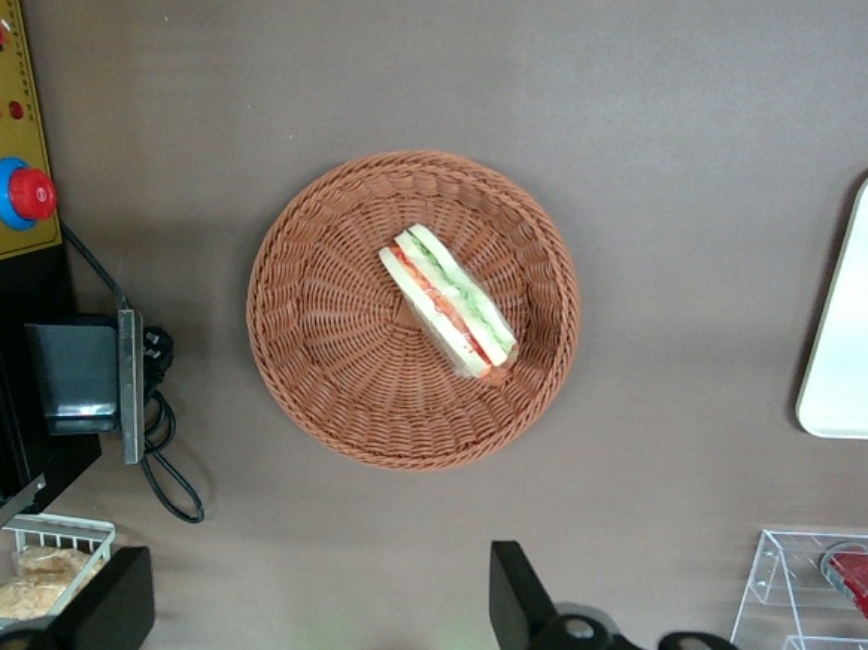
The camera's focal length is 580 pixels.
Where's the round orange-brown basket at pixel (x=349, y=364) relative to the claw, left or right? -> Left
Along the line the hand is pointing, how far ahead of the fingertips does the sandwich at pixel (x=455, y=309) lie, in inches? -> 12.3 inches
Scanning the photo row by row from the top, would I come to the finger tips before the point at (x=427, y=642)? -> Yes
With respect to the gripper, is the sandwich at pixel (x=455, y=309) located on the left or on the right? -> Right
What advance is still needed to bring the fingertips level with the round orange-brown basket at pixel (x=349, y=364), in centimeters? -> 40.7 centimeters
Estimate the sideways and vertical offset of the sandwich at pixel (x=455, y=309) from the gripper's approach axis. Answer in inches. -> Right: 2.4 inches, up: 1.6 inches
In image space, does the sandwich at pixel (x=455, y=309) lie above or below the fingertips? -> Above
